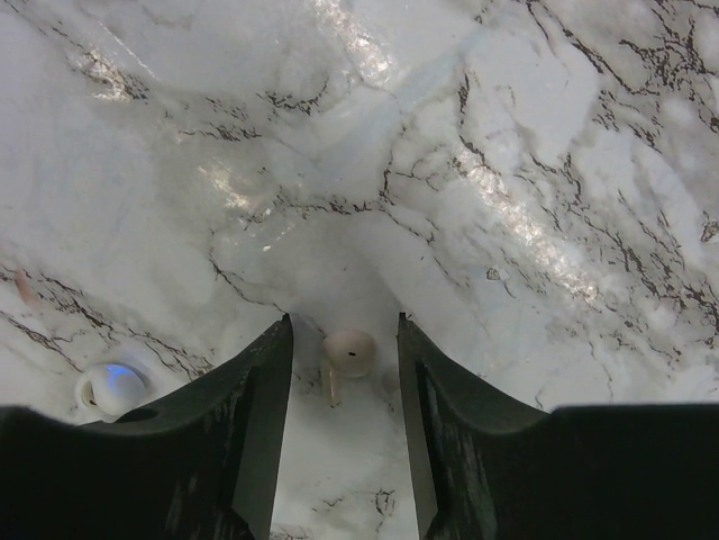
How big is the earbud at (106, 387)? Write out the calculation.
Physical size ≈ 2.3 cm
Edge pixels: (80, 378), (142, 399)
Size in pixels = √((142 - 80)² + (399 - 378)²) = 65 px
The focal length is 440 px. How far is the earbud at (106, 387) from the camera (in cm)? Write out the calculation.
Depth = focal length · physical size / size in pixels = 440 · 2.3 / 65 = 15.6 cm
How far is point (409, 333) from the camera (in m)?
0.132
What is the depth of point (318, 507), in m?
0.178
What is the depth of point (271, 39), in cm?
12.7
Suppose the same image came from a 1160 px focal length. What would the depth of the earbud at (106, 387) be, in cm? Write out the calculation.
Depth = focal length · physical size / size in pixels = 1160 · 2.3 / 65 = 41.0 cm
